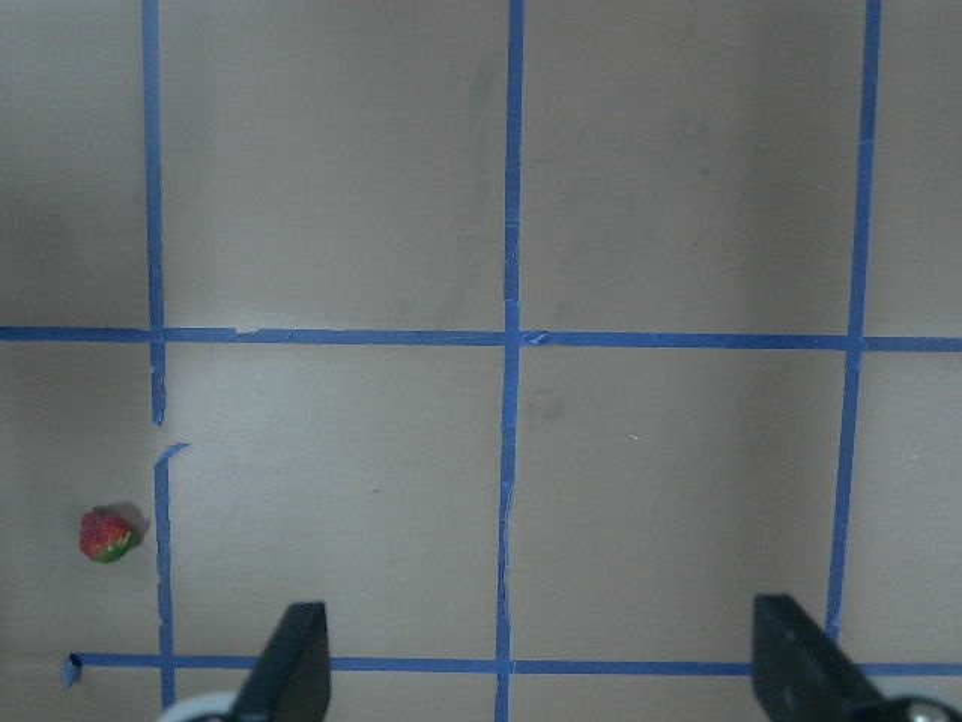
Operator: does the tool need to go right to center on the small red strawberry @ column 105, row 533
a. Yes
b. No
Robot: b.
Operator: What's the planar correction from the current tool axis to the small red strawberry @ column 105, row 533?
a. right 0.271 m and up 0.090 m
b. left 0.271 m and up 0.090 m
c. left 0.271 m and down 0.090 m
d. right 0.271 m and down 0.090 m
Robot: c.
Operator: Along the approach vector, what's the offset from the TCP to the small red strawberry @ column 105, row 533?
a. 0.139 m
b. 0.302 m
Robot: b.
